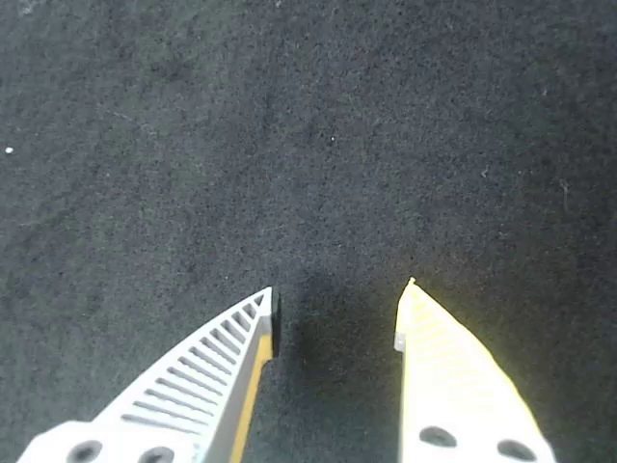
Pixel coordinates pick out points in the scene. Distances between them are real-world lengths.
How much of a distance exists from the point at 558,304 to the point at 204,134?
120 millimetres

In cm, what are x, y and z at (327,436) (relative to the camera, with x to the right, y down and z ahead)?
(0.9, 6.3, 13.1)

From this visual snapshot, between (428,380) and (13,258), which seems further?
(13,258)

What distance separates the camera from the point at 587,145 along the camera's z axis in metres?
0.134

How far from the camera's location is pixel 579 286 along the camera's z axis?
0.428 ft

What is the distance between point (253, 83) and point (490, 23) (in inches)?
3.06

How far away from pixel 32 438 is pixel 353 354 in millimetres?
105

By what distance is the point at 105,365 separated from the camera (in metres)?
0.138

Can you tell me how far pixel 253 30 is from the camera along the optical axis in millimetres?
145

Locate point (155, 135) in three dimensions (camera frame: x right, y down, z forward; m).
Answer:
(-0.047, -0.030, 0.144)

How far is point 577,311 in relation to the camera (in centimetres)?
13.0

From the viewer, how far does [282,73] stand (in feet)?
0.469

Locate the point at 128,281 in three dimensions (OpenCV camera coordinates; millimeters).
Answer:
(-54, 18, 140)

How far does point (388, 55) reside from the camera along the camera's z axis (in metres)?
0.141

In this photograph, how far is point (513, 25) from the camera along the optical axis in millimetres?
139

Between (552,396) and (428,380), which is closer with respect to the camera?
(428,380)

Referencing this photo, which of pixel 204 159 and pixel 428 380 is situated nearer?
pixel 428 380

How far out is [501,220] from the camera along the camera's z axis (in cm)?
13.3

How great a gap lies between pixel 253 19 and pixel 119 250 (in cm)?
8.7

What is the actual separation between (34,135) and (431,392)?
144mm

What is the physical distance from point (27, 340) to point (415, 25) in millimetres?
160
